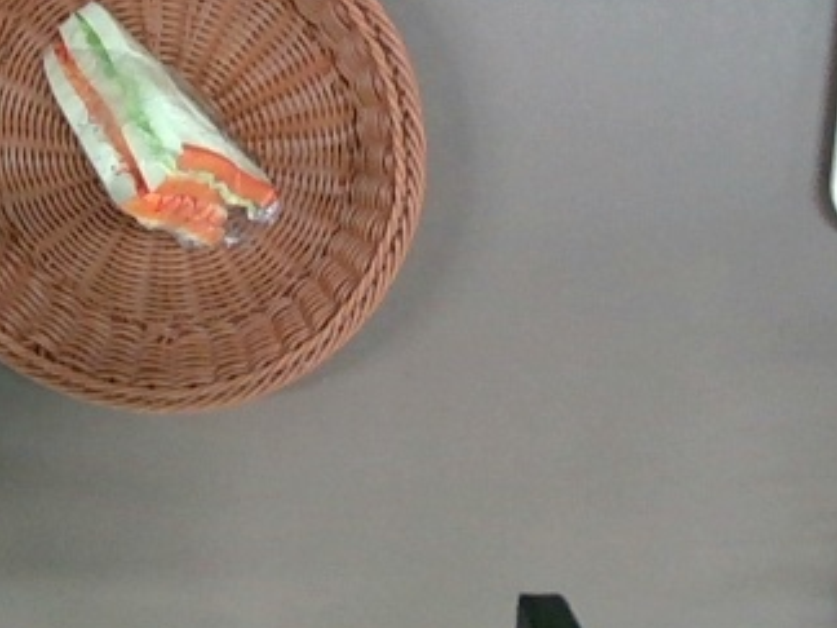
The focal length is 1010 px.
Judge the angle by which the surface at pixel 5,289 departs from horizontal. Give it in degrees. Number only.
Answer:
51
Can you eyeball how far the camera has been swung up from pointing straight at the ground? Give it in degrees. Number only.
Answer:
17
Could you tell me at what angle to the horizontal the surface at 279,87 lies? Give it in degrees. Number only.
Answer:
1
